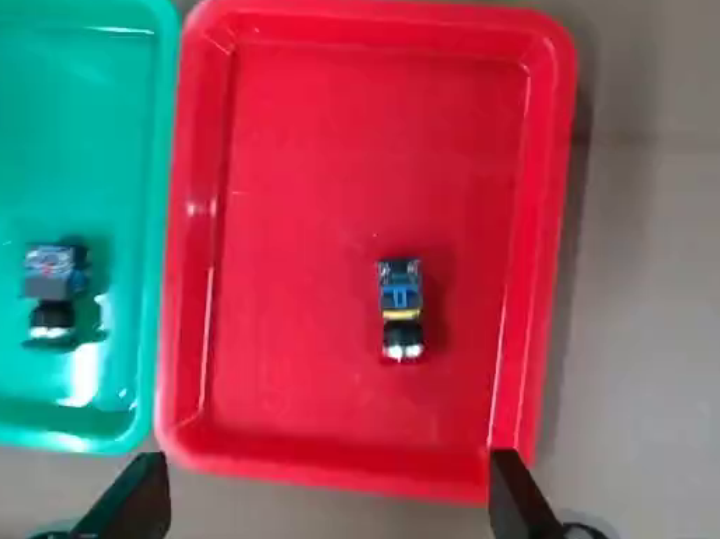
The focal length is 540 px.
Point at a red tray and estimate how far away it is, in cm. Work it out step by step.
Pixel: (356, 132)
Edges: (343, 485), (384, 0)
Apparent size = √((384 − 343)² + (485 − 0)²) = 487 px
Real size ≈ 32.8 cm
Depth = focal length × real size / apparent size = 540 × 32.8 / 487 = 36.4 cm
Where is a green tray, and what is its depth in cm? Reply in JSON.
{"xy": [45, 72], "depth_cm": 39.9}
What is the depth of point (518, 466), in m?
0.125
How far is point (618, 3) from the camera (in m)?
0.376
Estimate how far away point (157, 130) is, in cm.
37.1
